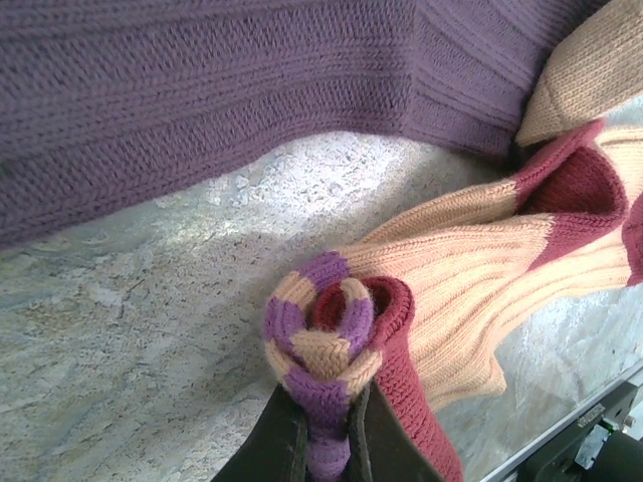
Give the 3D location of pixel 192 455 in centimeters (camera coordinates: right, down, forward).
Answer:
(-3.2, 5.3, 9.7)

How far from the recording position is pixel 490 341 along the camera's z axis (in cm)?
13.9

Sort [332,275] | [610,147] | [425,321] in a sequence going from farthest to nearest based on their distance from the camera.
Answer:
[610,147]
[425,321]
[332,275]

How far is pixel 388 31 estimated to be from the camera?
0.254ft

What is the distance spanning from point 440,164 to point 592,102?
0.146 ft

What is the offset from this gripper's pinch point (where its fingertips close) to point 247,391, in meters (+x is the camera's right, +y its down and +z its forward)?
(-0.020, 0.005, 0.005)

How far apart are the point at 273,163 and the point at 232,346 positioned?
0.044 metres

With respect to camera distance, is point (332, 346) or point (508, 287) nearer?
point (332, 346)

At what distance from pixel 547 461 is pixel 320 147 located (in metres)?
0.275

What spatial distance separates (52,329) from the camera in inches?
2.77

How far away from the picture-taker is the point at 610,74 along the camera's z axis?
10.6cm

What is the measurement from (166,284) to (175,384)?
2.4 cm

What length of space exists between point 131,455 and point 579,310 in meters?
0.244

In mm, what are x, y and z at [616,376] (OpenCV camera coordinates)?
(256, 115, 337)

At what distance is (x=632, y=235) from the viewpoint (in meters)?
0.163

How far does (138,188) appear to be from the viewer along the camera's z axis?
0.064 m

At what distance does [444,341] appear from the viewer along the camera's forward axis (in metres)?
0.120

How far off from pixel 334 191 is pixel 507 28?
6.5cm

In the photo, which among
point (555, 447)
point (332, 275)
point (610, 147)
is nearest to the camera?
point (332, 275)

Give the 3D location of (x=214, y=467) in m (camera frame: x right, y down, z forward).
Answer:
(-0.028, 0.058, 0.102)

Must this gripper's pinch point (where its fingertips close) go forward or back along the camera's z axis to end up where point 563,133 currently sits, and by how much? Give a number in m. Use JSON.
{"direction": "forward", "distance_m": 0.022}

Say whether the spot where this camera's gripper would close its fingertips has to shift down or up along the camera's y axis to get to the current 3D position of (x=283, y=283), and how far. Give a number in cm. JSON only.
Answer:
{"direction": "up", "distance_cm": 2.4}

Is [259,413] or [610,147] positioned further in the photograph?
[610,147]

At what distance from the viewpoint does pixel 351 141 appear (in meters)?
0.098

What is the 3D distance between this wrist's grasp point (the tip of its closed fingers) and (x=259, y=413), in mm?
24

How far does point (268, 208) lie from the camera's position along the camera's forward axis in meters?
0.090
